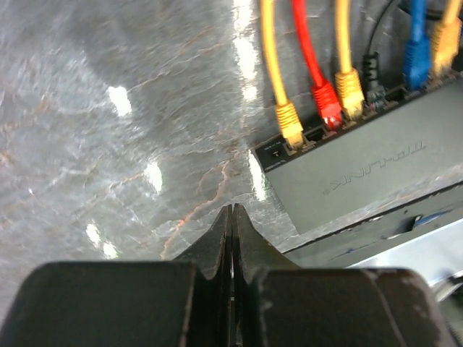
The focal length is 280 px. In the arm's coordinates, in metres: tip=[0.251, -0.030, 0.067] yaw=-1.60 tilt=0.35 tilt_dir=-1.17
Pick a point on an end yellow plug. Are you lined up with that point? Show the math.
End yellow plug: at (445, 35)
Where the gripper would land: (204, 143)
Error right in the image ~ 0.142 m
Error up in the image ~ 0.063 m
Image right, in the arm's axes = (cos(yaw), sin(yaw)) = (cos(-1.60), sin(-1.60)) = (-0.029, -1.000)
Image up, in the arm's axes = (-sin(yaw), cos(yaw)) = (1.000, -0.029)
Move = error right * image right + error up * image up = 0.142 * (-0.029, -1.000) + 0.063 * (1.000, -0.029) = (0.059, -0.144) m
Target = tip + move = (0.251, -0.030) + (0.059, -0.144) = (0.310, -0.174) m
Length of the move = sqrt(0.059**2 + (-0.144)**2) = 0.156 m
Lined up (within 0.02 m)? 0.156 >= 0.02, so no
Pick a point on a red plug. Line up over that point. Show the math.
Red plug: at (327, 103)
Where the gripper would land: (204, 143)
Error right in the image ~ 0.079 m
Error up in the image ~ 0.025 m
Image right, in the arm's axes = (cos(yaw), sin(yaw)) = (cos(-1.60), sin(-1.60)) = (-0.029, -1.000)
Image up, in the arm's axes = (-sin(yaw), cos(yaw)) = (1.000, -0.029)
Move = error right * image right + error up * image up = 0.079 * (-0.029, -1.000) + 0.025 * (1.000, -0.029) = (0.023, -0.080) m
Target = tip + move = (0.251, -0.030) + (0.023, -0.080) = (0.274, -0.110) m
Length of the move = sqrt(0.023**2 + (-0.080)**2) = 0.083 m
Lined up already (within 0.02 m)? 0.083 >= 0.02, so no
